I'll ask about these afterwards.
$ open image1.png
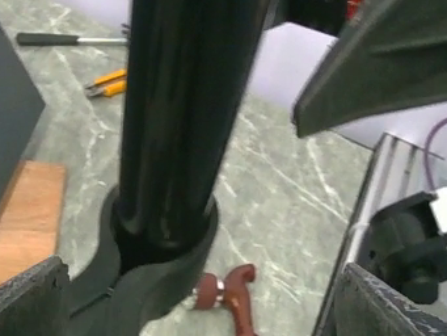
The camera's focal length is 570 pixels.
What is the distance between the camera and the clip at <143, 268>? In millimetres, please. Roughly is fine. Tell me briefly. Around 208 millimeters.
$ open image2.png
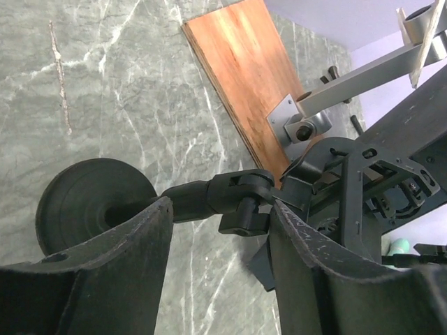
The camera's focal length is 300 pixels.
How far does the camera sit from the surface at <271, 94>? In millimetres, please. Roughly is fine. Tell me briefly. It's roughly 505 millimeters from the lens.
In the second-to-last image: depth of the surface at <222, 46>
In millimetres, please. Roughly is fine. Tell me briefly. 144 millimeters, roughly.
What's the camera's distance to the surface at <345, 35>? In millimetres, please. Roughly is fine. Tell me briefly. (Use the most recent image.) The depth is 784 millimeters.
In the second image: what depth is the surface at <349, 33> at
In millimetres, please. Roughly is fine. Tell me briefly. The surface at <349, 33> sits about 777 millimeters away.
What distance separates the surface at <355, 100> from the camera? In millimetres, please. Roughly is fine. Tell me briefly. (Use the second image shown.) Maybe 847 millimeters.
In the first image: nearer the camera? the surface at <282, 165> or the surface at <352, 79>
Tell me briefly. That's the surface at <352, 79>.
